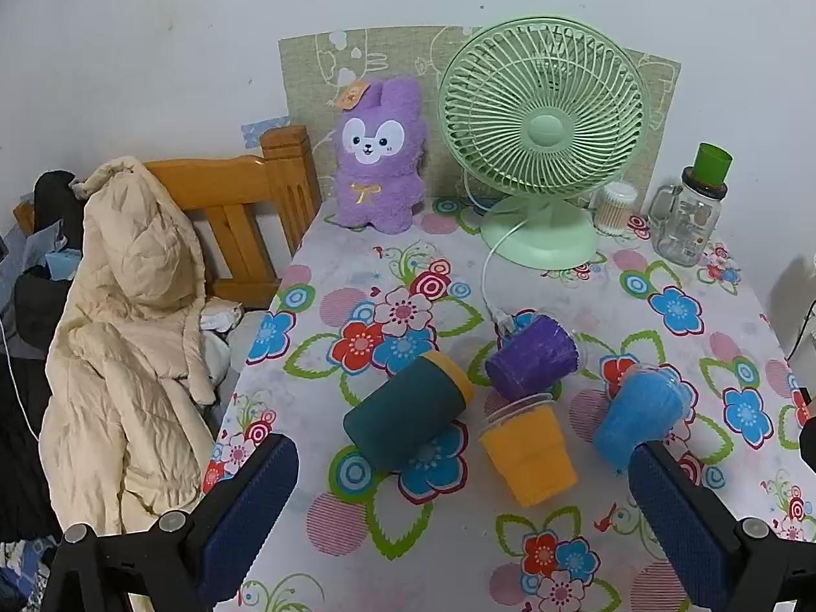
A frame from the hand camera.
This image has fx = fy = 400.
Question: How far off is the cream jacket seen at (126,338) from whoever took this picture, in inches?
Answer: Somewhere near 18.7 inches.

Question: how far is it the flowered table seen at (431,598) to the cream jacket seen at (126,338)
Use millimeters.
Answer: Around 585 millimeters, point to point.

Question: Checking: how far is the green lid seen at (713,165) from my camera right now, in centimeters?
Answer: Around 43.4 centimeters.

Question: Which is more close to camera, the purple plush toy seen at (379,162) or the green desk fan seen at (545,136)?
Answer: Pretty sure it's the green desk fan.

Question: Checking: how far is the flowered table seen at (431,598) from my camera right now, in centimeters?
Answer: Roughly 26.6 centimeters.

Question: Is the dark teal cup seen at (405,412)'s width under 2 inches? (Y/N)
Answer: N

